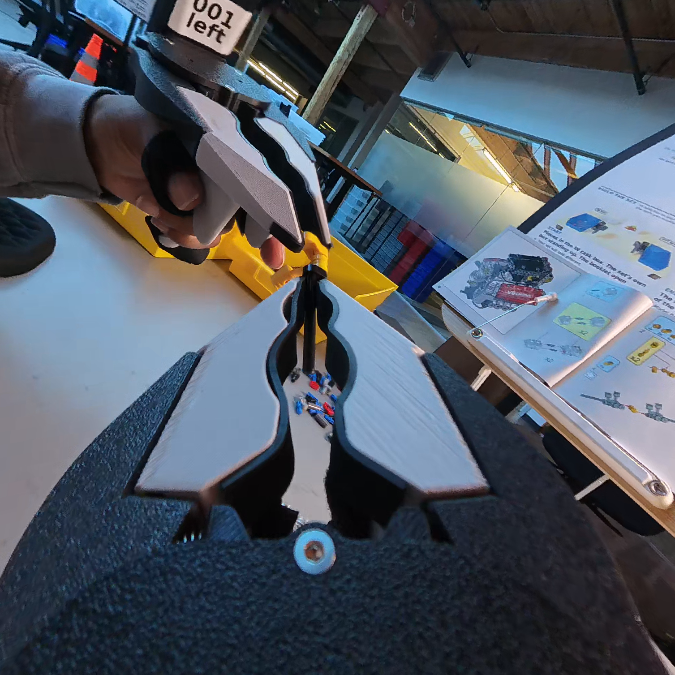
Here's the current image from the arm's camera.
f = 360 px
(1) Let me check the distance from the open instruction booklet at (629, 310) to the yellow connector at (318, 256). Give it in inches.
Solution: Around 14.1 in.
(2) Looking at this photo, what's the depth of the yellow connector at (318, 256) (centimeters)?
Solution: It's 15.8 cm away.
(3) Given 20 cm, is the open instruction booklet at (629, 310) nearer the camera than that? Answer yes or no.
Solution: no
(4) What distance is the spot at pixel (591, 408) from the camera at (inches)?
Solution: Roughly 13.8 in from the viewpoint.
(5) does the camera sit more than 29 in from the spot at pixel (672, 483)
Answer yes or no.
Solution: no
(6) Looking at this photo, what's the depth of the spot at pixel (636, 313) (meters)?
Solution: I'd say 0.369 m.
